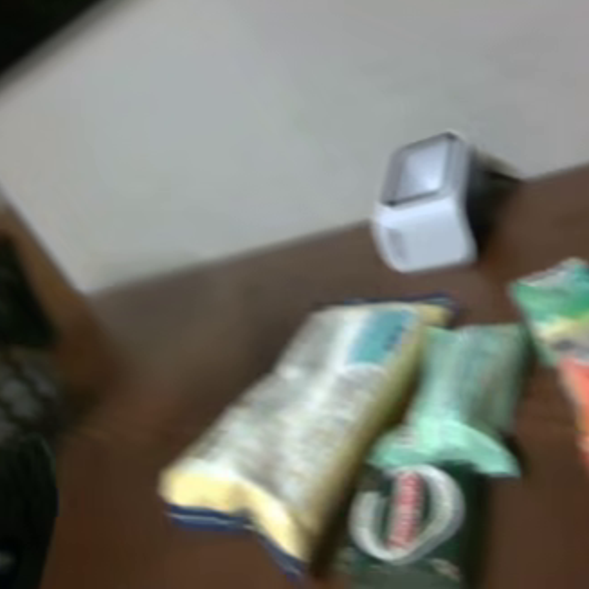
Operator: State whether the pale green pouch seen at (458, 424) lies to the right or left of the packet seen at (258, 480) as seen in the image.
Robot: right
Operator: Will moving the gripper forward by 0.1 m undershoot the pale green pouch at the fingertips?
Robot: yes
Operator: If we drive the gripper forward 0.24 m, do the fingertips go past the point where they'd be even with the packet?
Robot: yes
